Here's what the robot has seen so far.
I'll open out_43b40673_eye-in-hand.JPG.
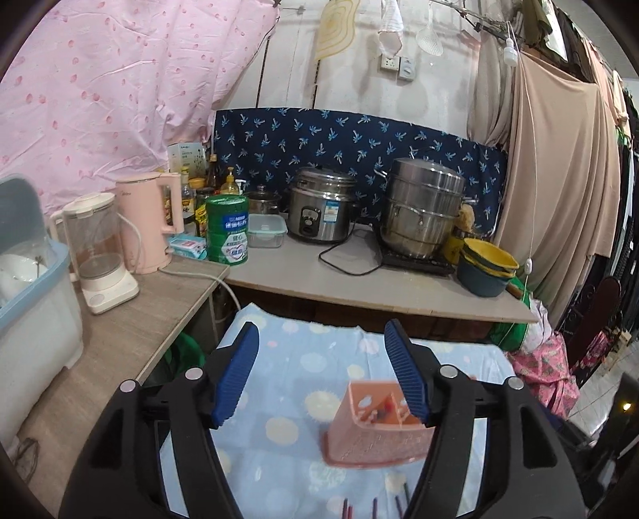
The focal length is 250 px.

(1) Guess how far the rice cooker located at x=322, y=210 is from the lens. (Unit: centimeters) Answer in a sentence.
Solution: I'd estimate 83.0 cm.
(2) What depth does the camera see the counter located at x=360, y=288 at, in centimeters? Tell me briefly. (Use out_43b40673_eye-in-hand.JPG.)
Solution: Estimated at 67.3 cm.
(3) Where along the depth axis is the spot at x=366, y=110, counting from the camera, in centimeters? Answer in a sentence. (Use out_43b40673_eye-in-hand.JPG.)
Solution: The camera is 100.8 cm from the spot at x=366, y=110.
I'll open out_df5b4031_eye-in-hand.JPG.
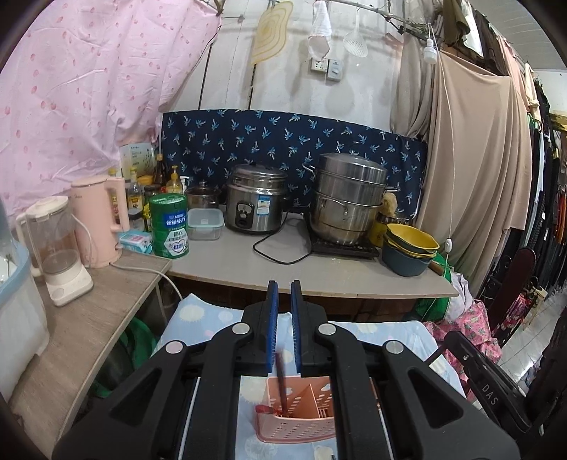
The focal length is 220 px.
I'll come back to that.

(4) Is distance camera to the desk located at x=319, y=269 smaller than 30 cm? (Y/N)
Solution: N
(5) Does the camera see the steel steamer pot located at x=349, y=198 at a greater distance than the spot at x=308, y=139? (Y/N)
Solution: N
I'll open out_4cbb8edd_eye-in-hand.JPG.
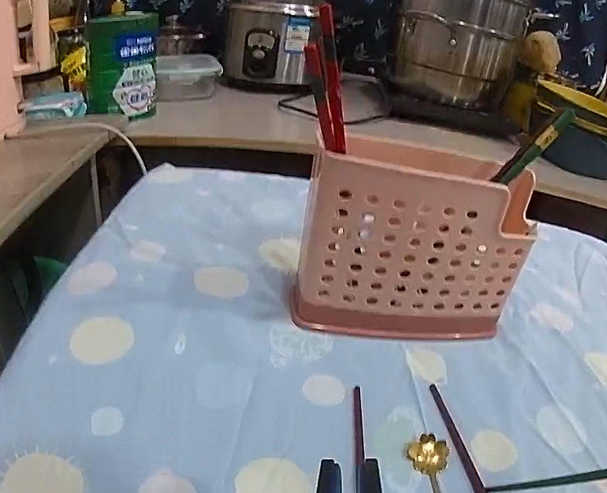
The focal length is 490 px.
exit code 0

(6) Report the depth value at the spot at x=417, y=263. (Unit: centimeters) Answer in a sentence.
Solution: The spot at x=417, y=263 sits about 35.6 cm away.
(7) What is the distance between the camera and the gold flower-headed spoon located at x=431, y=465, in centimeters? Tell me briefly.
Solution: Estimated at 27.6 cm.
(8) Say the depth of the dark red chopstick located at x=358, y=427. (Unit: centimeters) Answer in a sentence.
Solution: It's roughly 30.4 cm from the lens.
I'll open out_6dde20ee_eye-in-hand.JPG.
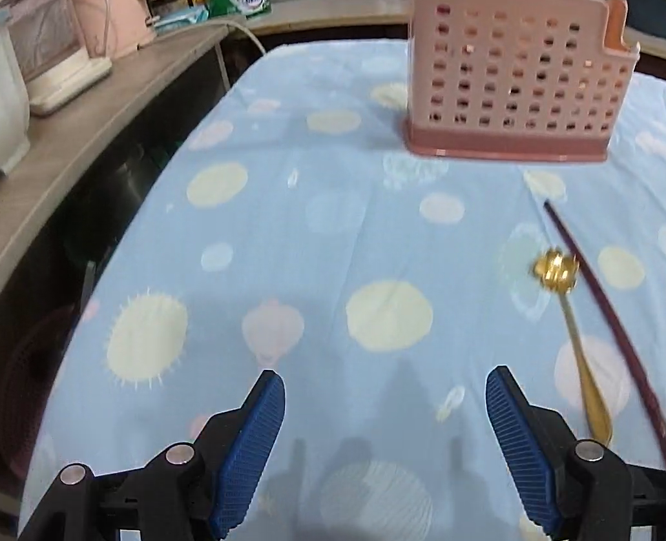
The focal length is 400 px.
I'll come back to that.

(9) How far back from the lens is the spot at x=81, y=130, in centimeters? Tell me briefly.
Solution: Roughly 35.6 cm from the viewpoint.
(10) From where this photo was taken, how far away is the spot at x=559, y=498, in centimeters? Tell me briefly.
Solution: Somewhere near 5.6 cm.
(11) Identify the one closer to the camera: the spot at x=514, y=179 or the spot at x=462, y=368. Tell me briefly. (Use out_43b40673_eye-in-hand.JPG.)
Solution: Closer: the spot at x=462, y=368
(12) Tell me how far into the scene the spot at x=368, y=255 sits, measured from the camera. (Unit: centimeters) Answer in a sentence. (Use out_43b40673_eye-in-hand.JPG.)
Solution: The spot at x=368, y=255 sits about 87.8 cm away.
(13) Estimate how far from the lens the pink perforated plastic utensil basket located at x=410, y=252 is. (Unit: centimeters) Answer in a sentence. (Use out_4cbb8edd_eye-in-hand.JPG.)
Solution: That's 35.0 cm.
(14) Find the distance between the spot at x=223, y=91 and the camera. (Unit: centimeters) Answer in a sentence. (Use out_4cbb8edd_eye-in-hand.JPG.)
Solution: It's roughly 99.3 cm from the lens.
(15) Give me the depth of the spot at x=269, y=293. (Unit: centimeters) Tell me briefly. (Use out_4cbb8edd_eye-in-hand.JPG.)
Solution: Estimated at 41.6 cm.
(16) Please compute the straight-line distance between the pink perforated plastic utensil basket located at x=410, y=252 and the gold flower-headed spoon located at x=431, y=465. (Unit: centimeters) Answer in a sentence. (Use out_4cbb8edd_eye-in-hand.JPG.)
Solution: They're about 15.3 cm apart.
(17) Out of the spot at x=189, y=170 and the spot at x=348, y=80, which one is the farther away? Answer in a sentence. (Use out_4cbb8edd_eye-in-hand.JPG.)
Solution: I'd go with the spot at x=348, y=80.
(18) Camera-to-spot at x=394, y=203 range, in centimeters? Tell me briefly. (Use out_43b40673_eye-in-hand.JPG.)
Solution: Roughly 77.3 cm.
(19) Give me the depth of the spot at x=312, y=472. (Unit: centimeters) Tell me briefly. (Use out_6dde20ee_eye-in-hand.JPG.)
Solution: Maybe 16.3 cm.
